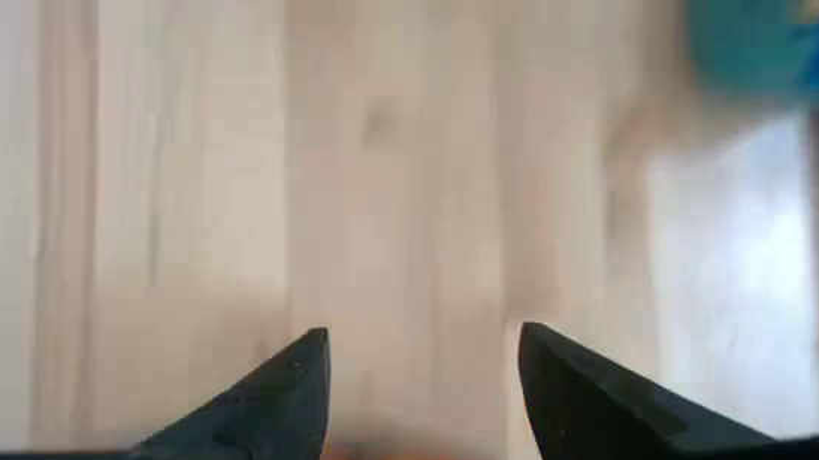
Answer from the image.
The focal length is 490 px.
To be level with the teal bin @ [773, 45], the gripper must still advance 12.2 inches.
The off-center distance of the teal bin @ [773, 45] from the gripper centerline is 11.4 inches right.
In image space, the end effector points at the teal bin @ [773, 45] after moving up.
